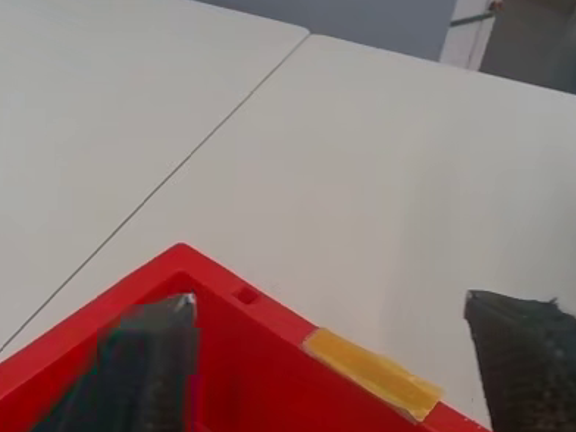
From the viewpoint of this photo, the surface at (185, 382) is 8.9 centimeters away.
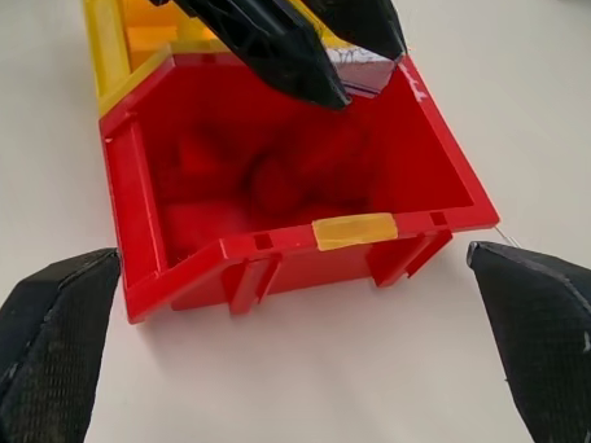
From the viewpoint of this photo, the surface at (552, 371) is 7.9 centimeters away.
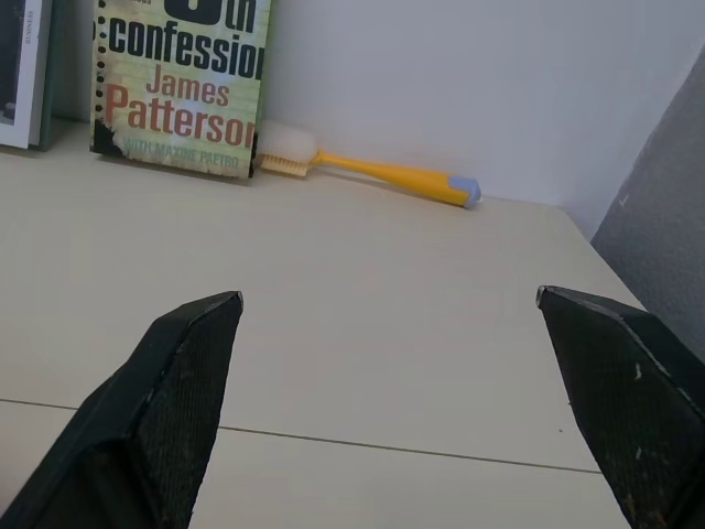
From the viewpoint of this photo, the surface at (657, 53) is 51.2 centimeters away.
